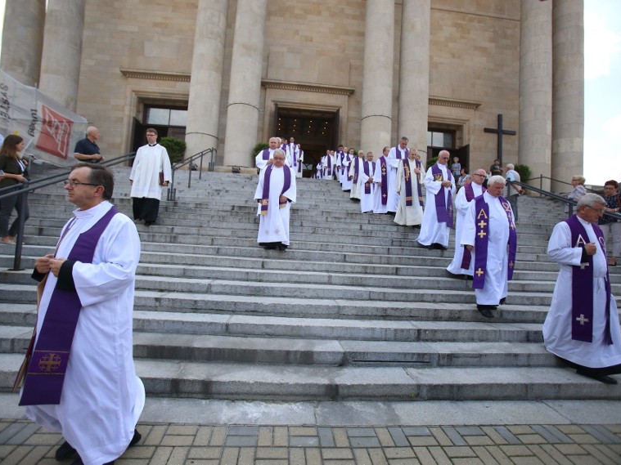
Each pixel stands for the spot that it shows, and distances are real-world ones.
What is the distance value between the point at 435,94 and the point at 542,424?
63.1 ft

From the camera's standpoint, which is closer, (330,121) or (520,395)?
(520,395)

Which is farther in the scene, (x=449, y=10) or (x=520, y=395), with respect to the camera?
(x=449, y=10)

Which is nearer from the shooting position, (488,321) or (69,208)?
(488,321)

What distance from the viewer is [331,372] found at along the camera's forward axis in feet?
12.0

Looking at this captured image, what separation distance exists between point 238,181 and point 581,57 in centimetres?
1755

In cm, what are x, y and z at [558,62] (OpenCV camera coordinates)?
(1218, -837, 1790)

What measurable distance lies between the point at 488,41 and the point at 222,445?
2385cm

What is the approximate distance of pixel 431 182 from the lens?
25.7 ft

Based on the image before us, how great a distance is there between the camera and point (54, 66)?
15.1 m

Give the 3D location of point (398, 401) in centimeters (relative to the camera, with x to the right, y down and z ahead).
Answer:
(83, 160, 342)

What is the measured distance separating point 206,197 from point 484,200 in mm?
7458

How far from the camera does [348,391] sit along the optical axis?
11.1 ft

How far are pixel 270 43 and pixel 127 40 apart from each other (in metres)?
7.13

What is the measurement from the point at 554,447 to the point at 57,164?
47.0ft

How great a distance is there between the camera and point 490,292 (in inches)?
198

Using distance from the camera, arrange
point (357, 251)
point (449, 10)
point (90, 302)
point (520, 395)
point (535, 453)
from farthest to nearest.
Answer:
point (449, 10)
point (357, 251)
point (520, 395)
point (535, 453)
point (90, 302)

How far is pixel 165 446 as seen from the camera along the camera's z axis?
258 centimetres

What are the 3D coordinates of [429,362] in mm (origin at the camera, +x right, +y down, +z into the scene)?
(1312, 1431, 3979)

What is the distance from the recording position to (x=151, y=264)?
5.79m

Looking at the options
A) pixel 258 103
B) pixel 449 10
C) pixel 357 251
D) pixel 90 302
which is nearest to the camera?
pixel 90 302

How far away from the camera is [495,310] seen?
17.2 feet

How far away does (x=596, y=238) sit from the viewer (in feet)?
13.9
